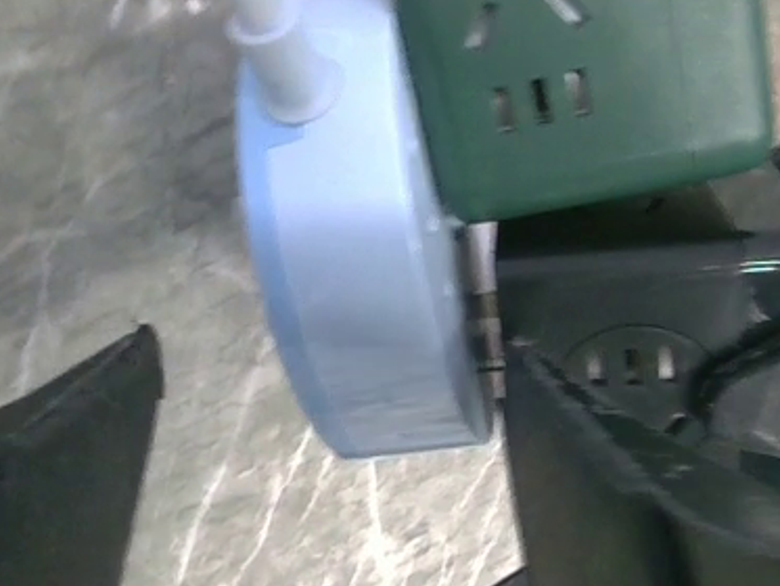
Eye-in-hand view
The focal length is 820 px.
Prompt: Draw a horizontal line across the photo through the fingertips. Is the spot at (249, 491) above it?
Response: No.

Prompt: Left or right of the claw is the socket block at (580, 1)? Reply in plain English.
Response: For the socket block at (580, 1), it's right.

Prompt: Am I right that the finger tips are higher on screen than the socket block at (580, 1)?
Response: No.

